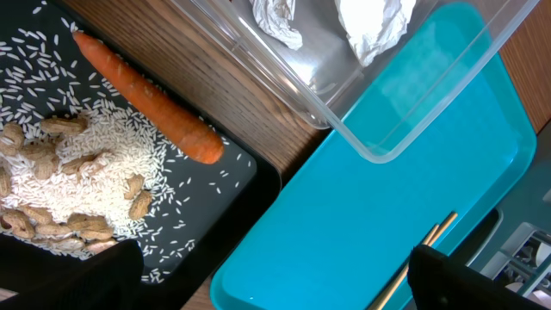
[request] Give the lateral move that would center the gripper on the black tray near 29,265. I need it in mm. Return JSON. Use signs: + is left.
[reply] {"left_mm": 200}
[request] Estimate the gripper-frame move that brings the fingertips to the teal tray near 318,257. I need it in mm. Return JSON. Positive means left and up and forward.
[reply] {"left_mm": -52, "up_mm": -190, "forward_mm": 181}
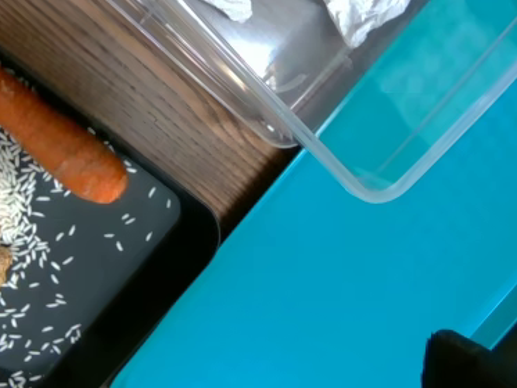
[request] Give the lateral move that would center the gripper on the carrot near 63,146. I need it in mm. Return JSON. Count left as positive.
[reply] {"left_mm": 69}
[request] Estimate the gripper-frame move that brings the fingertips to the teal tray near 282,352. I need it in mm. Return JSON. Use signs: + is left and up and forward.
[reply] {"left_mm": -54, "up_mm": -191, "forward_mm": 181}
